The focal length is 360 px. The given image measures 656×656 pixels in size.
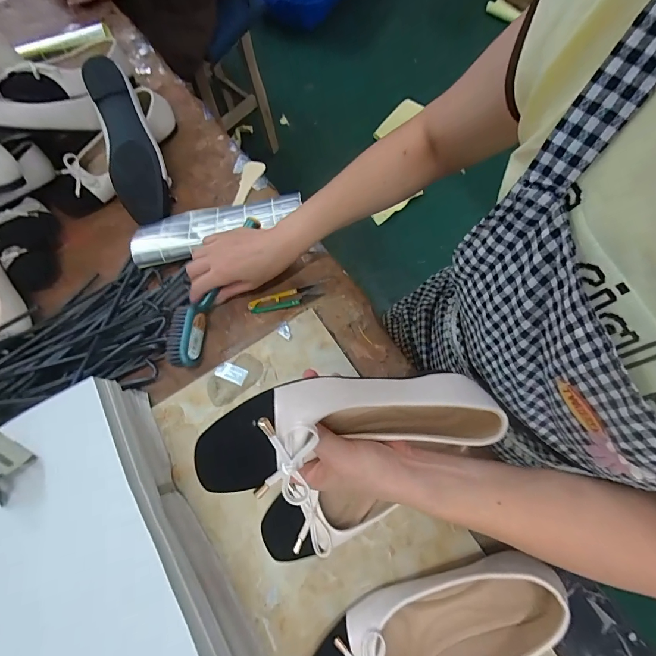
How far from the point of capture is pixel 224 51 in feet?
3.300

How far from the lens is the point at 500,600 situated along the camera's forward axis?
340 mm

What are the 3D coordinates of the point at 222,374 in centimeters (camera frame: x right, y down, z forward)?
(-13.3, 5.9, 45.1)

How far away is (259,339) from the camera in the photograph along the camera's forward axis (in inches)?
18.67

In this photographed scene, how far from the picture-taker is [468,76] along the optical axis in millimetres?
343

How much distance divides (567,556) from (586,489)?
0.053 metres

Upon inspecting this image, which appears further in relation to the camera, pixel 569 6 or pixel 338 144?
pixel 338 144

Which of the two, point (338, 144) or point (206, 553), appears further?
point (338, 144)

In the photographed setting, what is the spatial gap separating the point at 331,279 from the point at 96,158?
1.495ft

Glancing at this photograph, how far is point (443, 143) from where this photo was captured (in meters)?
0.384

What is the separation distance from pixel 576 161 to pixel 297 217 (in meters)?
0.297

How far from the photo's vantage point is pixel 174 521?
1.203 feet

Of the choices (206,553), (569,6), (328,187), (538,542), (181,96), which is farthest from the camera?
(181,96)

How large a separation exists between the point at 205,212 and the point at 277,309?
192mm

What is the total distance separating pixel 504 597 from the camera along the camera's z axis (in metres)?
0.340

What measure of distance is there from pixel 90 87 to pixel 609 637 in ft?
2.991

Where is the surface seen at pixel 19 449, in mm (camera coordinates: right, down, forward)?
(-296, 117, 340)

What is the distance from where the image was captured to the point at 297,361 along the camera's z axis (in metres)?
0.450

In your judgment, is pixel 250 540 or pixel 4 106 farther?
pixel 4 106

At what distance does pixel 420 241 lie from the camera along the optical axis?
1.327 meters

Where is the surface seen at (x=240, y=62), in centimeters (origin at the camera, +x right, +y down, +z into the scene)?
(-26.5, -80.8, 108.0)

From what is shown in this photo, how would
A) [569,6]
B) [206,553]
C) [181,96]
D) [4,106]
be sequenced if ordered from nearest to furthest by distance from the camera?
[569,6]
[206,553]
[4,106]
[181,96]

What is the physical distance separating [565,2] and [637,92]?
0.083 metres
